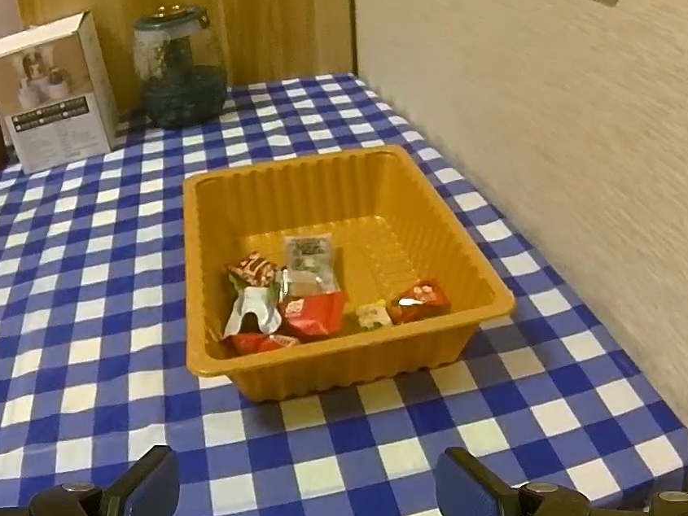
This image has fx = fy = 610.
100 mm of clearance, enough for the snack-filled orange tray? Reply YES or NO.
NO

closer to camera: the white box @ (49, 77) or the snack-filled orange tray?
I'd say the snack-filled orange tray.

